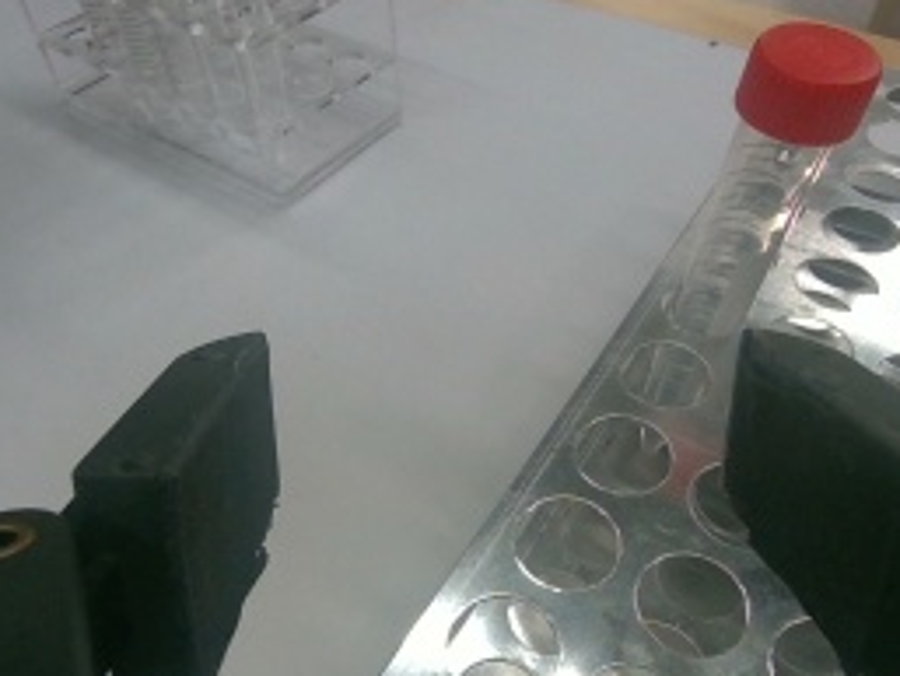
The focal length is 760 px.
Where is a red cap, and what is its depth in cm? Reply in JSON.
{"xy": [810, 75], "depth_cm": 12.0}
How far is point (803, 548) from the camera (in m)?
0.087
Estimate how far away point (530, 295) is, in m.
0.282
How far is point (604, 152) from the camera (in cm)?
33.8
